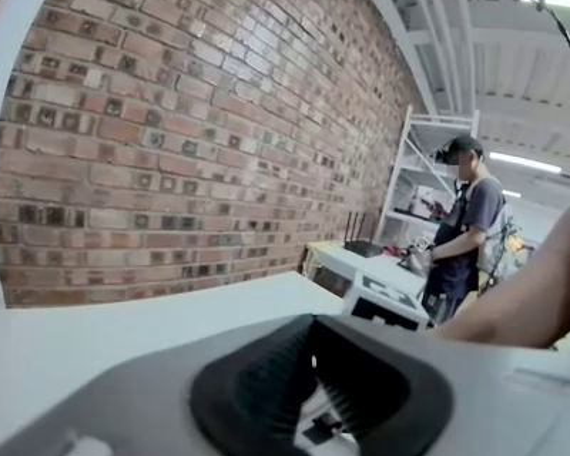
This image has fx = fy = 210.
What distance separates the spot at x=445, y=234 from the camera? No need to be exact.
That's 971 mm.

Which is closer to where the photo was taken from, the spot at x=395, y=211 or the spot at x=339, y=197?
The spot at x=339, y=197 is in front.

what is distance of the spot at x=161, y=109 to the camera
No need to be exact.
Depth: 517 mm.

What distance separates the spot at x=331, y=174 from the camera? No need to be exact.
It's 1139 mm away.

